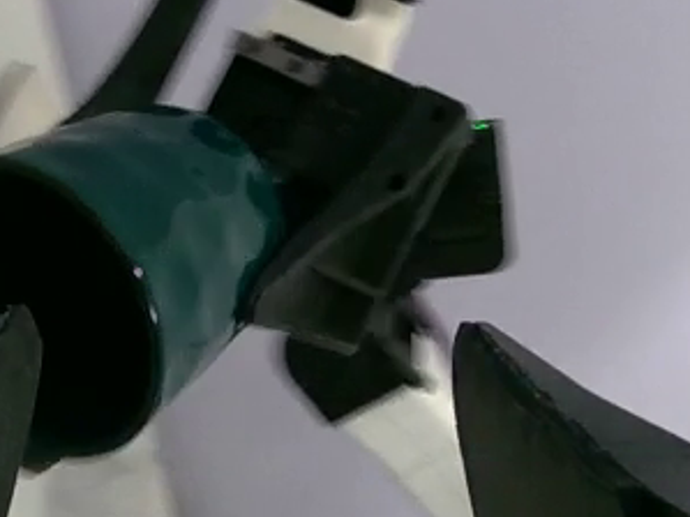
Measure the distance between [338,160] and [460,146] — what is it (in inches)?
1.81

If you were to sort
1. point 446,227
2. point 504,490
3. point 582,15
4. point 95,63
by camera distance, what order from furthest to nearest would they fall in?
point 95,63
point 582,15
point 446,227
point 504,490

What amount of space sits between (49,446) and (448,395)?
274mm

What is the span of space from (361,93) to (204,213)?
0.404 feet

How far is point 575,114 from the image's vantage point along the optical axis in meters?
0.844

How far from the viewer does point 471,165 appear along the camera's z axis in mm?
413

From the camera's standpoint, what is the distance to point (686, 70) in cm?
82.3

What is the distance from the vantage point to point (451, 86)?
0.856 metres

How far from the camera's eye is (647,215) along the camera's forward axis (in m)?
0.855

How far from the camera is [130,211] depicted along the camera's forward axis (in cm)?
22.3

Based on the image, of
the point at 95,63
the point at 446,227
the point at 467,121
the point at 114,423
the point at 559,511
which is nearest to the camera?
the point at 559,511

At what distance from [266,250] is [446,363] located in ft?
0.817

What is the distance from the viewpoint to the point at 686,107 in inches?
32.66

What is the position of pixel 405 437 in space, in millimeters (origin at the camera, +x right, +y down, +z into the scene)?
(30, 93, 478)

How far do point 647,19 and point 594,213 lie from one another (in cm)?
18.0

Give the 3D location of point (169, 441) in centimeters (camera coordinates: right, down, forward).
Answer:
(-19.1, 19.8, 97.6)

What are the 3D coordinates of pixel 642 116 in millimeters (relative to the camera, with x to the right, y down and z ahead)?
(269, -130, 837)

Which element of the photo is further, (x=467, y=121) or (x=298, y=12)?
(x=298, y=12)

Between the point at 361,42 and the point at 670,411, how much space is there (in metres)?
0.648

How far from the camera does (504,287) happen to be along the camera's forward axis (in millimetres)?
890

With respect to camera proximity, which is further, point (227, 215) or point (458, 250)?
point (458, 250)

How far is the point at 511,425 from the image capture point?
0.384 feet
